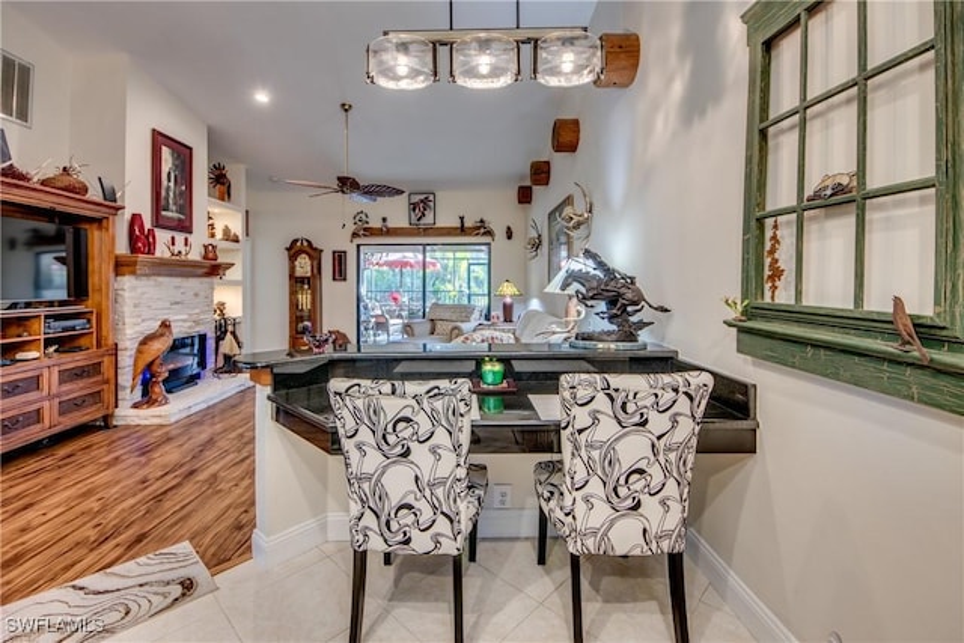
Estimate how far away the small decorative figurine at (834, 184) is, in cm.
122.1
